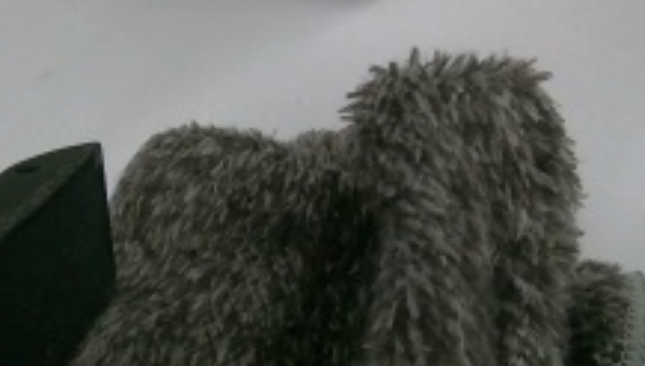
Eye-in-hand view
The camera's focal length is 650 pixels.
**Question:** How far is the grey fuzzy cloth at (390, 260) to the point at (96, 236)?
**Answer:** The straight-line distance between the grey fuzzy cloth at (390, 260) and the point at (96, 236) is 40 mm.

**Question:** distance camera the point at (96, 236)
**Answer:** By my estimate, the point at (96, 236) is 91 mm from the camera.

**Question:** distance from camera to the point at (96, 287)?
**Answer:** In camera coordinates, the point at (96, 287) has a depth of 91 mm.

